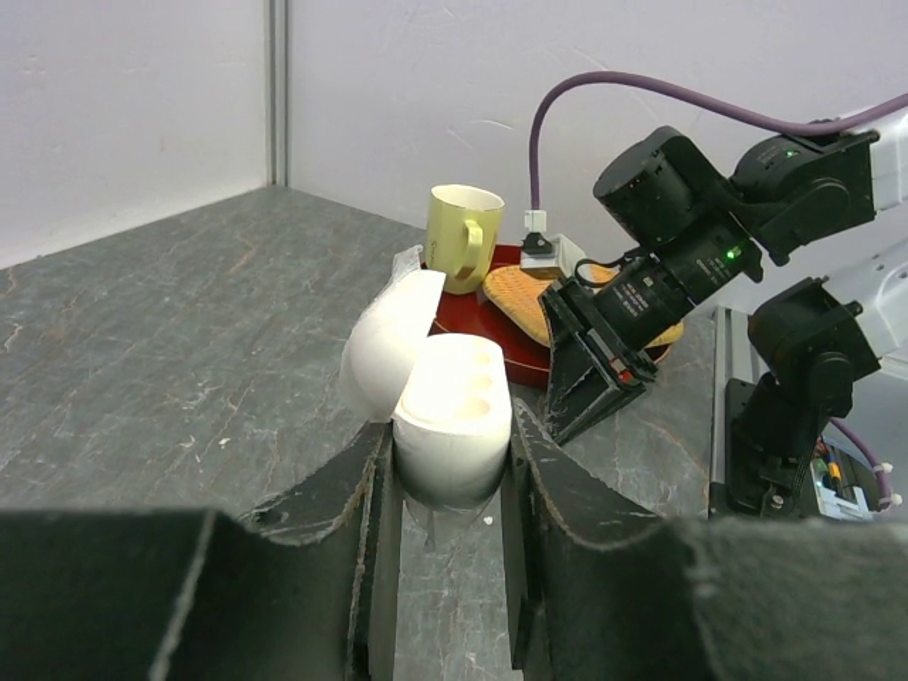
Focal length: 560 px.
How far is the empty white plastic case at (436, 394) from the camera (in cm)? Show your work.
Real span ≈ 4.7 cm
Edge pixels: (373, 302), (497, 484)
Apparent span = √((497 − 373)² + (484 − 302)²) = 220 px
Distance = focal length × real span ÷ apparent span = 560 × 4.7 ÷ 220 = 12.0 cm
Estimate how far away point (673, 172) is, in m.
0.361
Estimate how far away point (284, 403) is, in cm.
45.9
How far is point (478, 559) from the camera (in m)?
0.362
